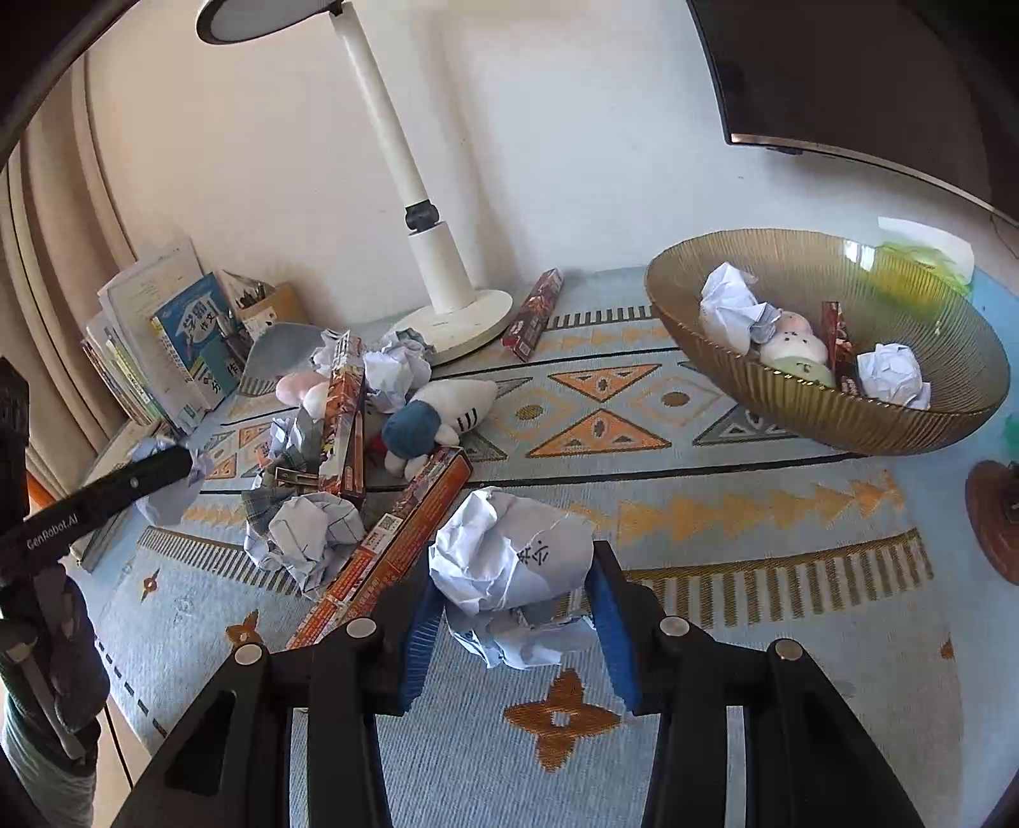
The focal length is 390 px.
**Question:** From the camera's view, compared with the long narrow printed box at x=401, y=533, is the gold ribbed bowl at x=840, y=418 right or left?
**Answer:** Right

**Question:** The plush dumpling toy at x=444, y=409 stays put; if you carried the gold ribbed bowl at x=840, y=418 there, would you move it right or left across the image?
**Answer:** Left

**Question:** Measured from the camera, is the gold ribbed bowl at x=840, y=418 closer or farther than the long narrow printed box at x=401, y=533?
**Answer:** Closer

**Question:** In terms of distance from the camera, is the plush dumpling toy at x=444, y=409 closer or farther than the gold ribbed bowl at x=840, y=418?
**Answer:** Farther

